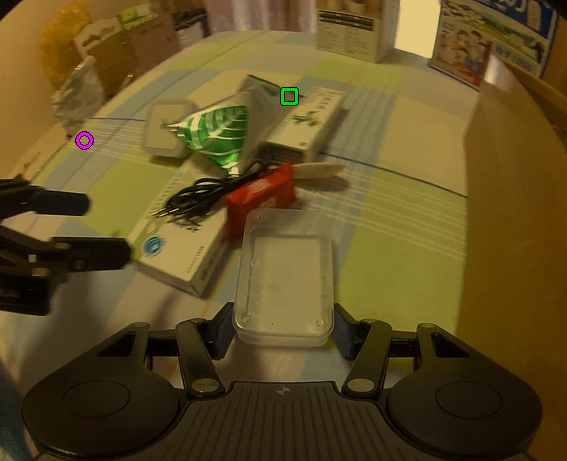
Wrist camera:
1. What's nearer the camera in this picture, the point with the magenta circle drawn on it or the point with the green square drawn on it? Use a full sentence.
Of the point with the magenta circle drawn on it and the point with the green square drawn on it, the lower depth value goes to the point with the green square drawn on it.
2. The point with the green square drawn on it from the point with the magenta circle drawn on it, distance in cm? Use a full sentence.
Between the point with the green square drawn on it and the point with the magenta circle drawn on it, the distance is 33.2 cm.
